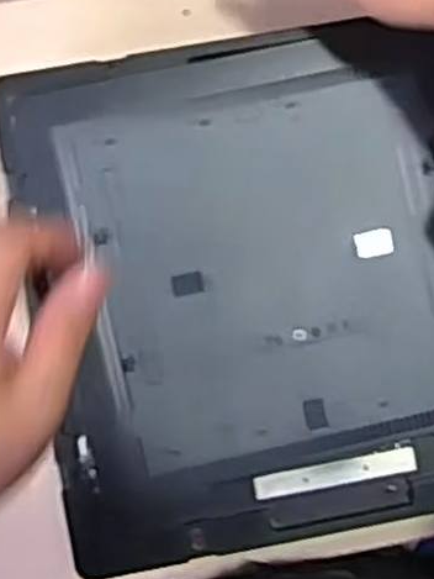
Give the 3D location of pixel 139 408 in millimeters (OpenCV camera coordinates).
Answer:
(-41, 64, 506)

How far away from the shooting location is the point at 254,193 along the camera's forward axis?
500 millimetres

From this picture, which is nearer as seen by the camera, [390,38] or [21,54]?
[390,38]

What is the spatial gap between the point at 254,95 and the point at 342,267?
10.3 cm

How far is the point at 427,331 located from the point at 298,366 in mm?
73

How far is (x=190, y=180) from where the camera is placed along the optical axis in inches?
19.67

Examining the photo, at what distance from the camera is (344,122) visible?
19.75 inches

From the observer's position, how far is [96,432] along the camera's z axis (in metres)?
0.503

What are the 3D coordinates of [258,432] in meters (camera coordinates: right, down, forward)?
(0.023, 0.078, 0.506)

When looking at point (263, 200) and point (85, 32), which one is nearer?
point (263, 200)

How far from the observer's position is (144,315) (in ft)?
1.655

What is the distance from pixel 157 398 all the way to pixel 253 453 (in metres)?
0.060

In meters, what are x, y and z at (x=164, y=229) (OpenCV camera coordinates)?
(-0.027, -0.032, 0.503)

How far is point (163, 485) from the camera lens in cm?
50.7

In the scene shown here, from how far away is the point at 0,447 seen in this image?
0.351 meters

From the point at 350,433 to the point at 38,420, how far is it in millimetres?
202

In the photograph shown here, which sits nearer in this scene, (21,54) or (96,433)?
(96,433)

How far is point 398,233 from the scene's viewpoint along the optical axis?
504 mm

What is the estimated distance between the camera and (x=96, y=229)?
1.645 ft

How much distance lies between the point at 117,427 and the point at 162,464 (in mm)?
31

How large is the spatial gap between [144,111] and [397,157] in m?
0.137
